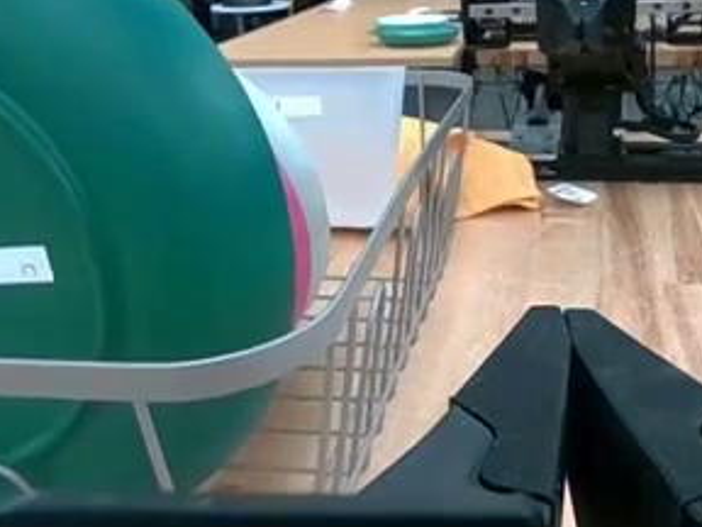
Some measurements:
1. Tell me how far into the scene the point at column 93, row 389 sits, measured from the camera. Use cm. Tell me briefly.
The depth is 20.0 centimeters.
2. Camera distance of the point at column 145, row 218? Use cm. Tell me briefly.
Roughly 24.4 centimeters from the viewpoint.
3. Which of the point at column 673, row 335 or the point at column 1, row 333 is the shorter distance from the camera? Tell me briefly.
That would be the point at column 1, row 333.
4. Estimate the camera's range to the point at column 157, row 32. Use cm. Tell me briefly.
Roughly 24.9 centimeters from the viewpoint.
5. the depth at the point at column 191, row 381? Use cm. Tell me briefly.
19.7 centimeters from the camera.
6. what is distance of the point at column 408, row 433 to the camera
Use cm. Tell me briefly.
Its depth is about 36.8 centimeters.
